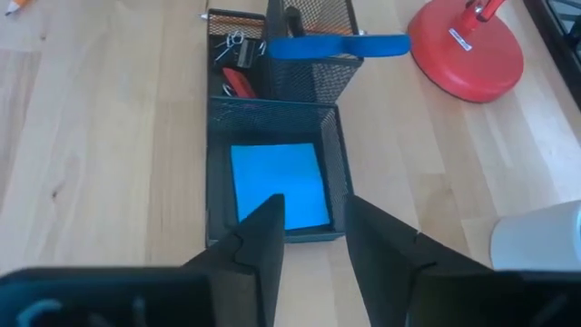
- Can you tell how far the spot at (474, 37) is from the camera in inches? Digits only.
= 14.1
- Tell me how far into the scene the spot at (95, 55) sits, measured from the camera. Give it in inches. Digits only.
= 10.3
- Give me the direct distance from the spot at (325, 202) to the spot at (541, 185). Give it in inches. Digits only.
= 10.3
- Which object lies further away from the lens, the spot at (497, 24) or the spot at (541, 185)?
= spot at (497, 24)
